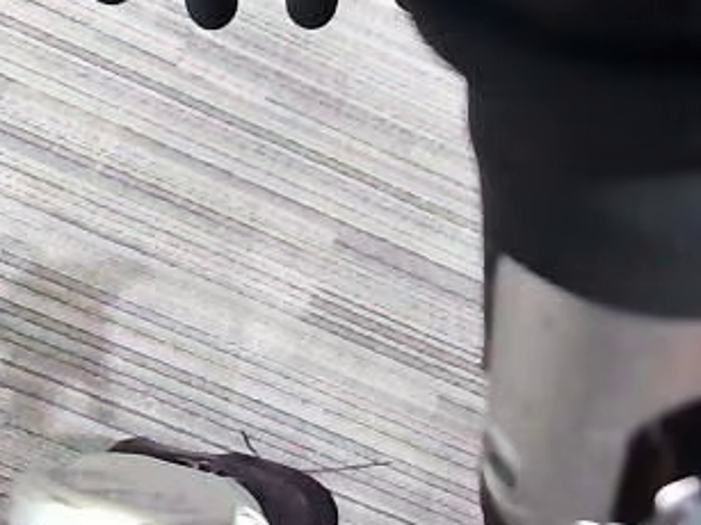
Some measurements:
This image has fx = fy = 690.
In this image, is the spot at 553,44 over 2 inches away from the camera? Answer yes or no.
yes

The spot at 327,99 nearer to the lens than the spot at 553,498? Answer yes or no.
no

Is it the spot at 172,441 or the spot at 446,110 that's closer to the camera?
the spot at 172,441

